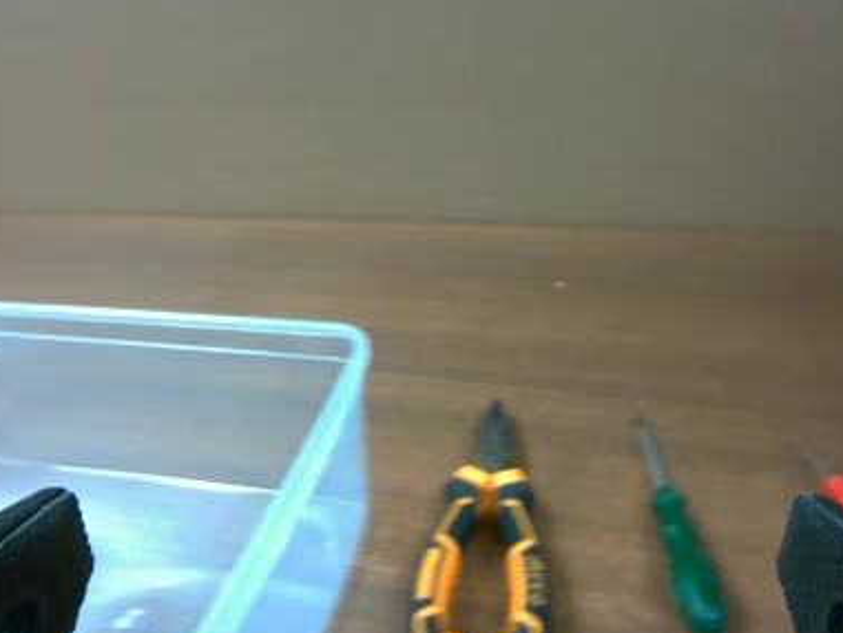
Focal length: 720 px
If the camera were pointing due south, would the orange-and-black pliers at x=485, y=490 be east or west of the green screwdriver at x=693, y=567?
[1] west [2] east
[2]
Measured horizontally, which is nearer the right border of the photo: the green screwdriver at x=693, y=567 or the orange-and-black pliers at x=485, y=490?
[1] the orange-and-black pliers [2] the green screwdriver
[2]
